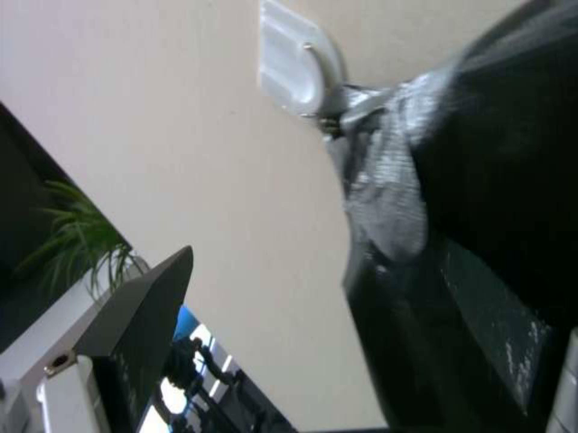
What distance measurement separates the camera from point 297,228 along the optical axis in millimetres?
231

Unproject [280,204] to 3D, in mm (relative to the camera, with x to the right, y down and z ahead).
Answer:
(-8, -8, 229)

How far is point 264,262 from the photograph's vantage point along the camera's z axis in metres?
0.30

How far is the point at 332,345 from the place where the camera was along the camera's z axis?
29.5 centimetres

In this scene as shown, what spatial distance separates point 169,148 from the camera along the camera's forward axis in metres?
0.30

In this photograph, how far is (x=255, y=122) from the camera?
19.9cm

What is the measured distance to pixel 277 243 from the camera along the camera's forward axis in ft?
0.86

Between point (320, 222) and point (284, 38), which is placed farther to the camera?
point (320, 222)

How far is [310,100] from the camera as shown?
0.506ft

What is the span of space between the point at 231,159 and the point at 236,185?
0.85 inches

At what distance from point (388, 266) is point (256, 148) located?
124 millimetres

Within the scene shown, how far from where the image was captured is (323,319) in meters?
0.28

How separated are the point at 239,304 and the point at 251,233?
0.505 ft

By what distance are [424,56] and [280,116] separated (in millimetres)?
88

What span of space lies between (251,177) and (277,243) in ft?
0.17

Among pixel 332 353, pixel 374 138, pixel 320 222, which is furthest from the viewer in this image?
pixel 332 353

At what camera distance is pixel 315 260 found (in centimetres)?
23.8

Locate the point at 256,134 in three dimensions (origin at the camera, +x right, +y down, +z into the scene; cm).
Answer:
(-2.4, -4.4, 20.5)

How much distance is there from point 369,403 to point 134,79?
340mm

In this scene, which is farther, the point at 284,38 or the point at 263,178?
the point at 263,178

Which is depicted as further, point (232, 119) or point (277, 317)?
point (277, 317)

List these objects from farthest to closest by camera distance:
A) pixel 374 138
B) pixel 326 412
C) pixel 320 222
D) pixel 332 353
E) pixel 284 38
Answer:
pixel 326 412, pixel 332 353, pixel 320 222, pixel 284 38, pixel 374 138

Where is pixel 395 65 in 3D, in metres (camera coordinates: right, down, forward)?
(0.046, -0.050, 0.128)
